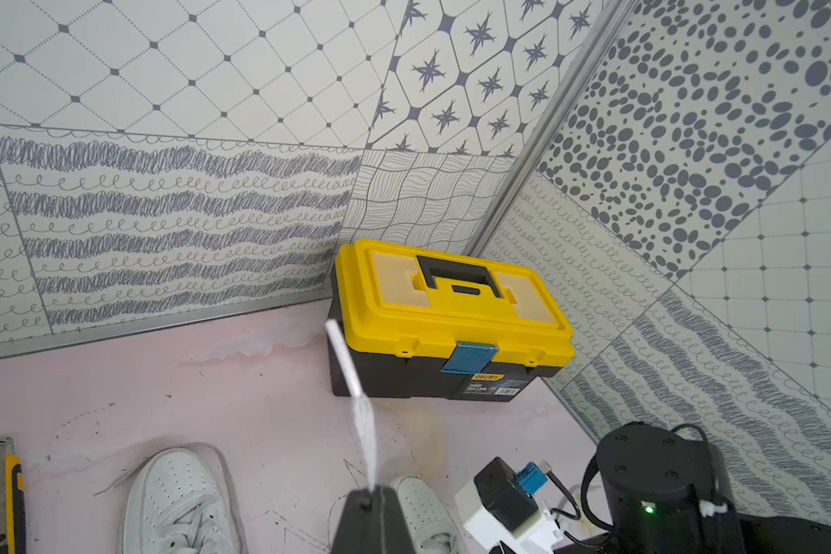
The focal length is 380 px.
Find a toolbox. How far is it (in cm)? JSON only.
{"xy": [454, 326], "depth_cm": 49.7}
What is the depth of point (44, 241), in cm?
43.3
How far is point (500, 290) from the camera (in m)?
0.586
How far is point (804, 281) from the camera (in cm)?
49.7
